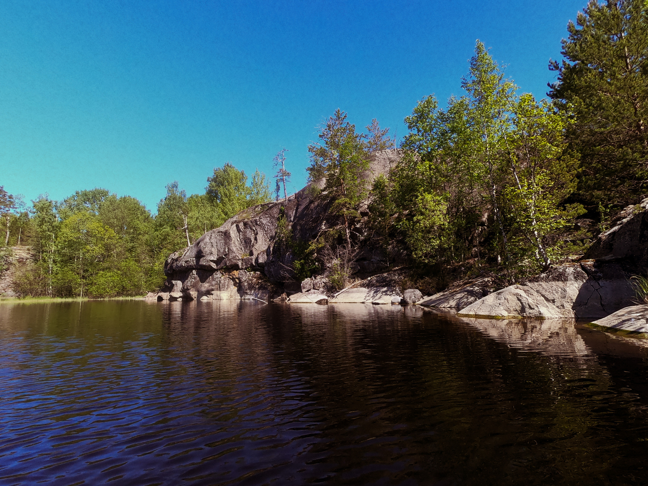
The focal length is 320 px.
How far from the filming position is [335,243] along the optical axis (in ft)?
163

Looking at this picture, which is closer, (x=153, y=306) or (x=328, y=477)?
(x=328, y=477)

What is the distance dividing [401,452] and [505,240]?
25158 mm

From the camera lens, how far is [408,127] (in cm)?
3850

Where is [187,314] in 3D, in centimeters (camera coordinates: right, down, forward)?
(-1358, 711, 3184)

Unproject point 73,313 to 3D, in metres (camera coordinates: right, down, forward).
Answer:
(-26.84, 7.59, 34.44)

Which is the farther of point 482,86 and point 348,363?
point 482,86

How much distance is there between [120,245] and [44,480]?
86092 mm

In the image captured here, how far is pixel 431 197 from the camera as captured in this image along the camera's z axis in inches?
1350

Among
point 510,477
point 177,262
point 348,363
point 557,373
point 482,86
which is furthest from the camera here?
point 177,262

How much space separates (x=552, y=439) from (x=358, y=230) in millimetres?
43954

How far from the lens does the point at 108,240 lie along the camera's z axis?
2997 inches

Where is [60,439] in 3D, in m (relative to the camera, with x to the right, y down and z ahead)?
(-5.03, 3.76, 6.13)

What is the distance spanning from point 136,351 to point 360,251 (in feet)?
118

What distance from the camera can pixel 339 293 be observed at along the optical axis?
139 ft

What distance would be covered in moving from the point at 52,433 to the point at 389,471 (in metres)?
6.65

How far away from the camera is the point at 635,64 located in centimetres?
2458

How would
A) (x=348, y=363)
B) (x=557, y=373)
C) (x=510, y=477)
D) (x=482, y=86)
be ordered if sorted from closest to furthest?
(x=510, y=477) < (x=557, y=373) < (x=348, y=363) < (x=482, y=86)

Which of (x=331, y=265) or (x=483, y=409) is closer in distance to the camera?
(x=483, y=409)

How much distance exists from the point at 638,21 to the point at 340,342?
103 feet

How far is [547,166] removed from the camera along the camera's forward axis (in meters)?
23.8

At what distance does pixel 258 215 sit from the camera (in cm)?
6675

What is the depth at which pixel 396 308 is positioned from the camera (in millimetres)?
30469
